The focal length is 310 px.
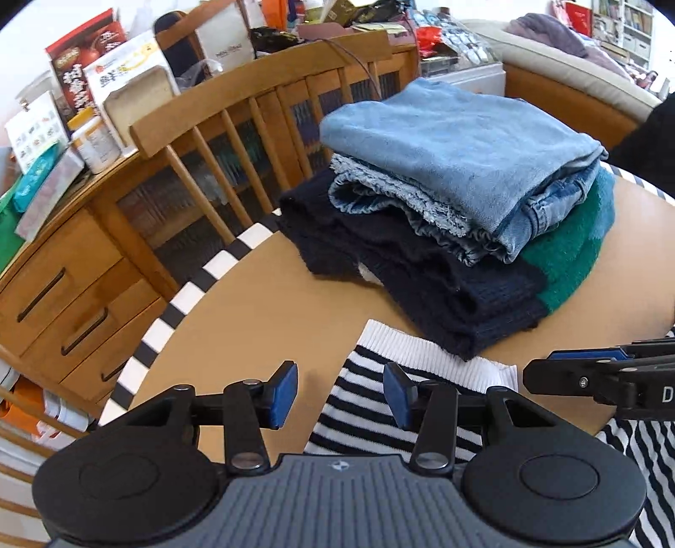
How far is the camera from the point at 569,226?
178 millimetres

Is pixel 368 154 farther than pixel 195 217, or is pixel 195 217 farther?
pixel 195 217

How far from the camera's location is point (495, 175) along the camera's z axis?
0.451 ft

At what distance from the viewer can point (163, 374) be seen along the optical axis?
0.702ft

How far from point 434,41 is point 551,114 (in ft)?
1.784

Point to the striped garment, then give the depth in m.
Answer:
(367, 405), 0.175 m

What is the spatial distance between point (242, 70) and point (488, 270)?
0.462m

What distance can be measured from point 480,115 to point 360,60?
1.124ft

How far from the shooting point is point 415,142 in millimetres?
171

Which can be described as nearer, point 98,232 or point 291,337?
point 291,337

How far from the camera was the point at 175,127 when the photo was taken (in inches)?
14.35

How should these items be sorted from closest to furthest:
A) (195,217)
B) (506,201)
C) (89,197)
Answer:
(506,201) → (89,197) → (195,217)

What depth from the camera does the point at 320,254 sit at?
0.230 m

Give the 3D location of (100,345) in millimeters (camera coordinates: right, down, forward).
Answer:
(-530, 117, 541)

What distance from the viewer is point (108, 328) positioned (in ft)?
1.764

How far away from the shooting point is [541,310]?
16.5cm

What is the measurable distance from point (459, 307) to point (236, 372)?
15.1 centimetres

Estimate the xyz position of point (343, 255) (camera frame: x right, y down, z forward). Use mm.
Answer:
(2, -26, 219)
